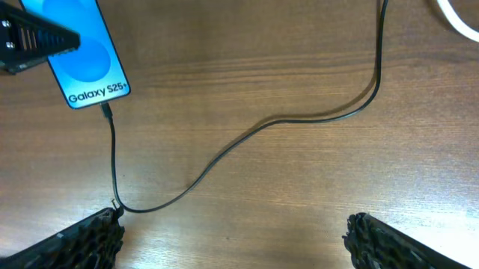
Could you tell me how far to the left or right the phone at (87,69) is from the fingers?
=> left 19 centimetres
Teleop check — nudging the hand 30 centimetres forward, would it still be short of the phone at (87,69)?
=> no
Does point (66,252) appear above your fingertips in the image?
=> no
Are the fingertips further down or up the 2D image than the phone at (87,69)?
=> down
